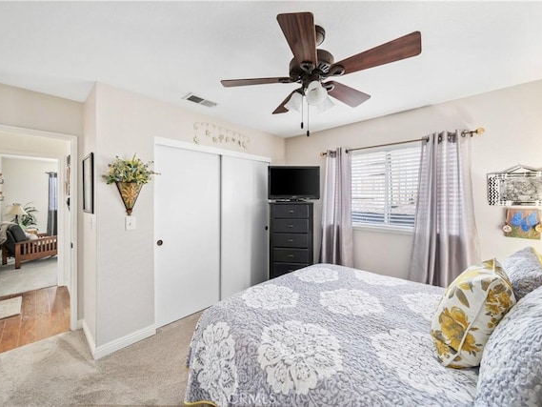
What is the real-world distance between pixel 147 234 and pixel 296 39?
2.13 meters

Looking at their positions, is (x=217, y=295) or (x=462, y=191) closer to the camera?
(x=462, y=191)

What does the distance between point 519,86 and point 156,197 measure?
355cm

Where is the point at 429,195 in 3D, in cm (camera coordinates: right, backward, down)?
(165, -259, -8)

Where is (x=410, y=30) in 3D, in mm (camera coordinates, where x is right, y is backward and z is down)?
(838, -1497, -1051)

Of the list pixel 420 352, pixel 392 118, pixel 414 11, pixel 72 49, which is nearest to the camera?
pixel 420 352

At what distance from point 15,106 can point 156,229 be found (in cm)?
163

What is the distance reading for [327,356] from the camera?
42.4 inches

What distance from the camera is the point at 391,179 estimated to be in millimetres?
3011

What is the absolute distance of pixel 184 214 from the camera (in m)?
2.79

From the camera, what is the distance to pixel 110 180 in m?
2.06

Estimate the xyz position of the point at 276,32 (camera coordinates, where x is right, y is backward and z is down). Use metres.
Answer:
(0.03, -1.48, -1.04)

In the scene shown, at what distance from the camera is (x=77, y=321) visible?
96.0 inches

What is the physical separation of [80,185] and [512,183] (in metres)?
4.16

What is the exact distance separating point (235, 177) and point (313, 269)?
168cm

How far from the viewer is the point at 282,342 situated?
3.86ft

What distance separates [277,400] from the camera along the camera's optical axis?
100 centimetres

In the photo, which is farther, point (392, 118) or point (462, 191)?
point (392, 118)

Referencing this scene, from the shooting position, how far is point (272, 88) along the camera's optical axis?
87.6 inches

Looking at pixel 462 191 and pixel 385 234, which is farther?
pixel 385 234

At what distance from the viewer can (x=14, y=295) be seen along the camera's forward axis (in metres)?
3.21

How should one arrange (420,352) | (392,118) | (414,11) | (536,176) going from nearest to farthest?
1. (420,352)
2. (414,11)
3. (536,176)
4. (392,118)

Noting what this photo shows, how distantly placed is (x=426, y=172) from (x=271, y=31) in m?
2.14
